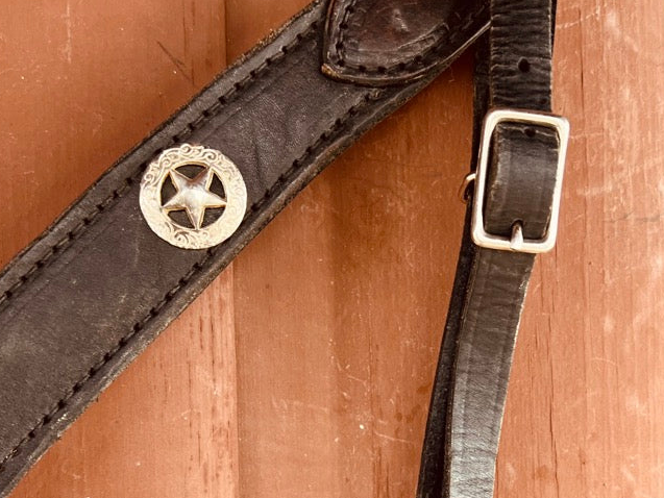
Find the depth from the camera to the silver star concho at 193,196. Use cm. 36
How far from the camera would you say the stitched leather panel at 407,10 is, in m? 0.38
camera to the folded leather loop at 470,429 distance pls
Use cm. 38
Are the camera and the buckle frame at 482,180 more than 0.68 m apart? No.
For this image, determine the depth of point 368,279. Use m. 0.41
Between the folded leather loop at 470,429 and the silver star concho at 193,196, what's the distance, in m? 0.11
